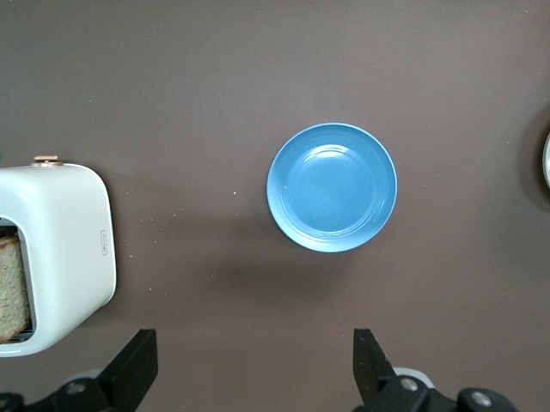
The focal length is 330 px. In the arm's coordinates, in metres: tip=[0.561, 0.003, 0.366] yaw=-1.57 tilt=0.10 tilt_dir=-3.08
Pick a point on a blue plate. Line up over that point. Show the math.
Blue plate: pixel (332, 186)
Going straight down, the gripper lands at: (269, 207)
Gap right in the picture ≈ 0.099 m
Gap up in the picture ≈ 0.027 m
Picture right, in the arm's axes = (cos(yaw), sin(yaw)) = (cos(-1.57), sin(-1.57)) = (0.001, -1.000)
Picture up, in the arm's axes = (-sin(yaw), cos(yaw)) = (1.000, 0.001)
Move = gap right * picture right + gap up * picture up = 0.099 * (0.001, -1.000) + 0.027 * (1.000, 0.001) = (0.027, -0.099) m
Goal = tip + move = (0.561, 0.003) + (0.027, -0.099) = (0.588, -0.096) m
Length of the move = sqrt(0.027^2 + (-0.099)^2) = 0.103 m
Lined up before the move (within 0.02 m)? 0.103 >= 0.02, so no
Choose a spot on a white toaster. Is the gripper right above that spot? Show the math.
White toaster: pixel (60, 249)
Going straight down, the gripper lands at: (269, 207)
Gap right in the picture ≈ -0.247 m
Gap up in the picture ≈ -0.023 m
Picture right, in the arm's axes = (cos(yaw), sin(yaw)) = (cos(-1.57), sin(-1.57)) = (0.001, -1.000)
Picture up, in the arm's axes = (-sin(yaw), cos(yaw)) = (1.000, 0.001)
Move = gap right * picture right + gap up * picture up = -0.247 * (0.001, -1.000) + (-0.023) * (1.000, 0.001) = (-0.023, 0.247) m
Goal = tip + move = (0.561, 0.003) + (-0.023, 0.247) = (0.538, 0.250) m
Length of the move = sqrt((-0.023)^2 + 0.247^2) = 0.248 m
Lined up (within 0.02 m)? 0.248 >= 0.02, so no
